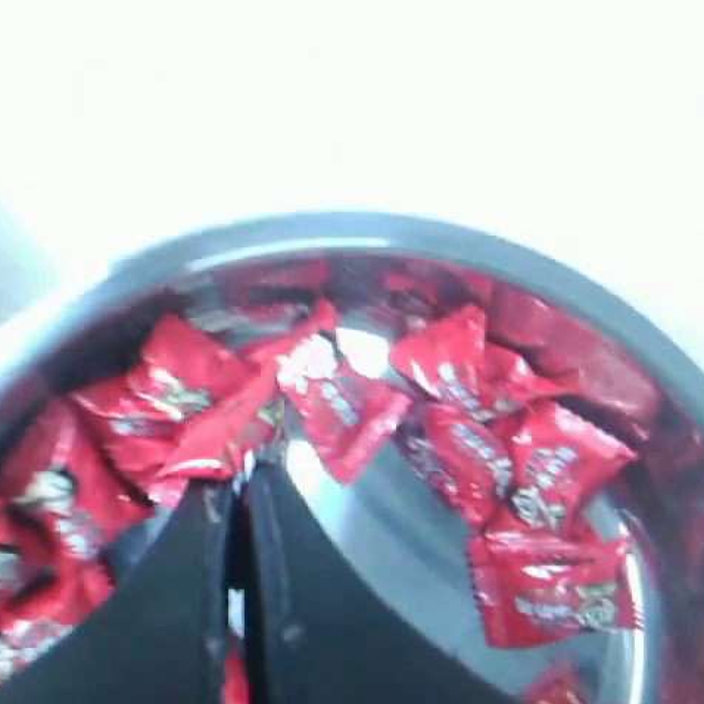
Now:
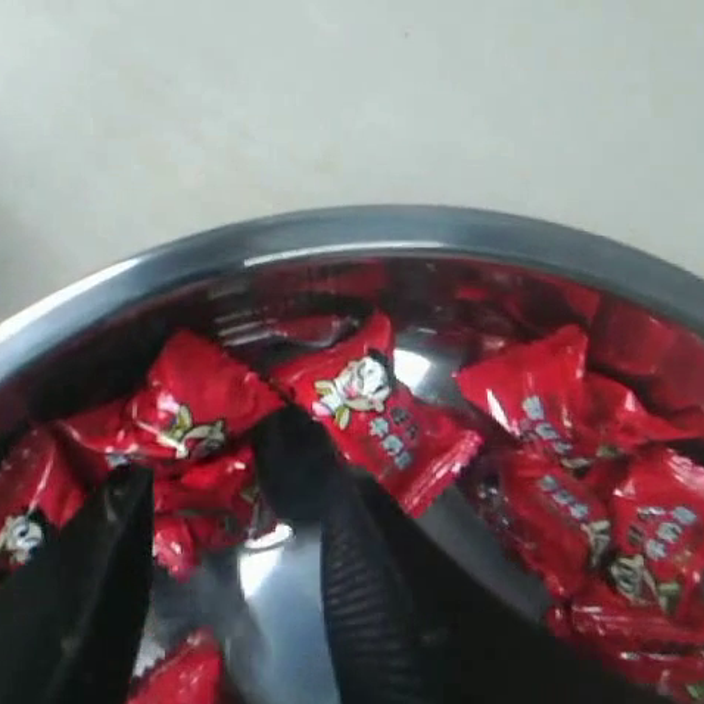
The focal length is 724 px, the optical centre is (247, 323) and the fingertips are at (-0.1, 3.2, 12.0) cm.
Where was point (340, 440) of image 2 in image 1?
[300, 405]
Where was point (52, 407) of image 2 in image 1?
[65, 384]
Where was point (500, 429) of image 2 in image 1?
[423, 391]
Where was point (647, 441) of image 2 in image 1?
[535, 396]
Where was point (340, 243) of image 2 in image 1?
[287, 244]
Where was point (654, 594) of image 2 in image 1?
[546, 516]
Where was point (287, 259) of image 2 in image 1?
[246, 258]
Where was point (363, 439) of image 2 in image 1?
[318, 403]
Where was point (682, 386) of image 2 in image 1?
[562, 353]
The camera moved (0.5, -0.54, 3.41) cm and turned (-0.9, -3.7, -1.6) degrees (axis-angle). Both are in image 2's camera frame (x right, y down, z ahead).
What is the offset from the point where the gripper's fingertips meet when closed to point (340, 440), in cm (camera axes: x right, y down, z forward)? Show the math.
Match in image 1: (300, 405)
Lens distortion: small
Without the rotation = (300, 405) rotated by (0.9, 3.7, 1.6) degrees = (345, 396)
Parallax in y = 396 - 440 = -44 px
Pixels from centre = 396 - 323 = 73 px
Depth = (focal length · move down - pixels from centre · move ahead) / parallax = (724 · (-0.54) - 73 · 3.41) / (-44) = (-390.96 - 248.93) / (-44) = -639.89 / (-44) = 14.5 cm
Right of the camera = (x - centre x) · depth / focal length = (340 - 247) · 14.5 / 724 = 1.9 cm
Down from the camera = (y - centre y) · depth / focal length = (440 - 323) · 14.5 / 724 = 2.3 cm
Offset = (right, down, depth) - fingertips = (1.9, 2.3, 14.5) - (-0.1, 3.2, 12.0) = (2.0, -0.9, 2.5) cm
Is that point where the fingertips would close? no
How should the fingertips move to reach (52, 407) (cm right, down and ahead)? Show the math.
Match in image 1: (65, 384)
Lens distortion: small
Without the rotation = (65, 384) rotated by (0.9, 3.7, 1.6) degrees = (113, 367)
Parallax in x = 113 - 52 = 61 px
Pixels from centre = 113 - 247 = -134 px
Depth = (focal length · move right - pixels from centre · move ahead) / parallax = (724 · 0.5 - (-134) · 3.41) / 61 = (362 - (-456.94)) / 61 = 818.94 / 61 = 13.4 cm
Right of the camera = (x - centre x) · depth / focal length = (52 - 247) · 13.4 / 724 = -3.6 cm
Down from the camera = (y - centre y) · depth / focal length = (407 - 323) · 13.4 / 724 = 1.6 cm
Offset = (right, down, depth) - fingertips = (-3.6, 1.6, 13.4) - (-0.1, 3.2, 12.0) = (-3.5, -1.6, 1.4) cm
Is that point where the fingertips would close? no
